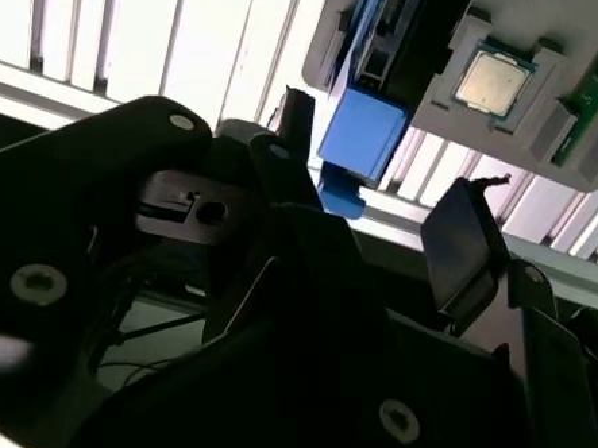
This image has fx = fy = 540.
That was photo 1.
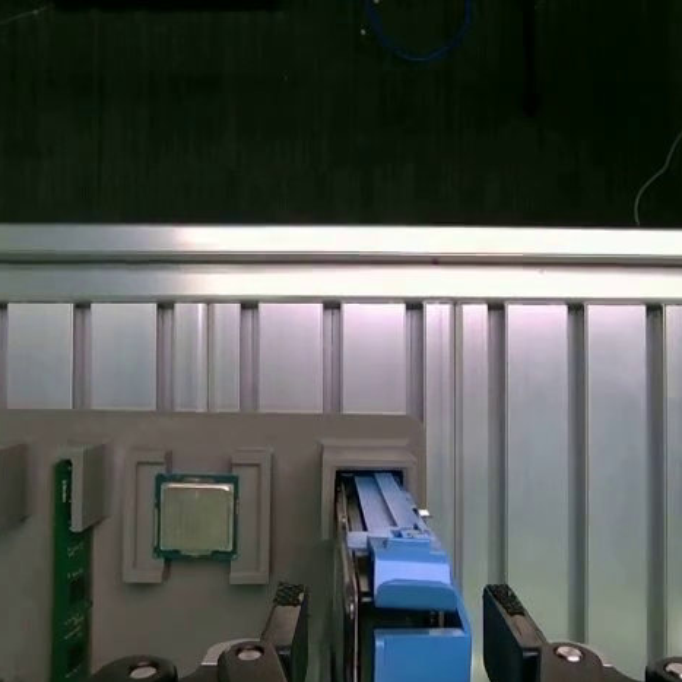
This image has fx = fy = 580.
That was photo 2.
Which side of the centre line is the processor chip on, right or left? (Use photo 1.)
right
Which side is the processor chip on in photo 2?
left
